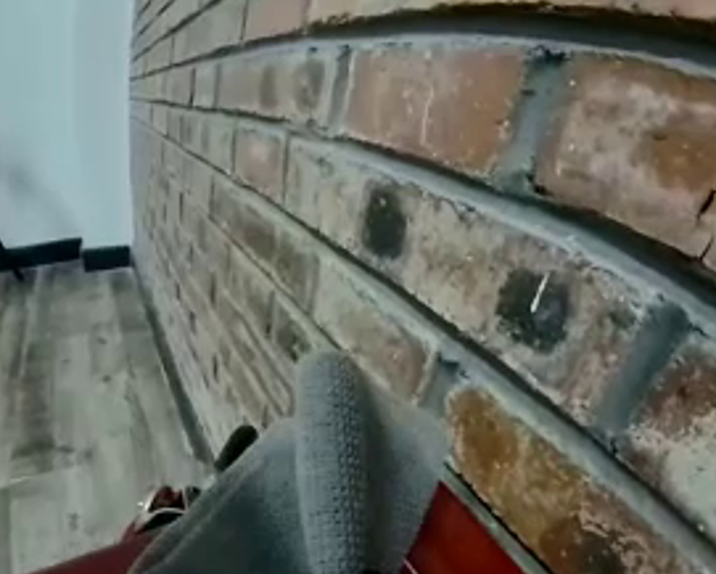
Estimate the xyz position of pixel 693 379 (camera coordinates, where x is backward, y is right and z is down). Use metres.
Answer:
(-0.086, 0.090, 0.020)

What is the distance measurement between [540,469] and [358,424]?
0.078 meters

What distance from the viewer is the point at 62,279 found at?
1363mm

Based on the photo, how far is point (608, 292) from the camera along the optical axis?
108 mm

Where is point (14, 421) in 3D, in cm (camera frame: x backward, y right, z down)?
(-70.5, -79.9, 26.7)

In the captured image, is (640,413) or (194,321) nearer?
(640,413)

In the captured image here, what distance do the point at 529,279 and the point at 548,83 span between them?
64 mm

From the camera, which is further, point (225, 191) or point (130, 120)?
point (130, 120)

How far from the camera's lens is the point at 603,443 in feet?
0.351

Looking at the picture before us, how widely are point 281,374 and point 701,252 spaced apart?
294 millimetres

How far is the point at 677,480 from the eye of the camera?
86 mm

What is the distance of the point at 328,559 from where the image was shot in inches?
2.99

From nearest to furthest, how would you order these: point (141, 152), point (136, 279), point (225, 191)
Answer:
1. point (225, 191)
2. point (141, 152)
3. point (136, 279)

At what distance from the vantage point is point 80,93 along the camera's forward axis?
1.240 m

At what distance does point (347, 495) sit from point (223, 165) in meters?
0.384

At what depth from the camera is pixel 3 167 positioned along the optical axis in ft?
4.018

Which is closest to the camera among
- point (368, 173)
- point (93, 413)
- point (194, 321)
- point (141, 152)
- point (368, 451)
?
point (368, 451)

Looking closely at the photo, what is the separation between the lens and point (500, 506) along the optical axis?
0.458 ft

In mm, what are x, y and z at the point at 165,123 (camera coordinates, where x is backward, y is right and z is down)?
(-671, -336, -303)

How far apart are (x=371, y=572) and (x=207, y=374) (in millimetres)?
560

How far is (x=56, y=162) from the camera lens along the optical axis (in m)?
1.318

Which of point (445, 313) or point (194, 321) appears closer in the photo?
point (445, 313)

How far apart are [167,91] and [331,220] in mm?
597
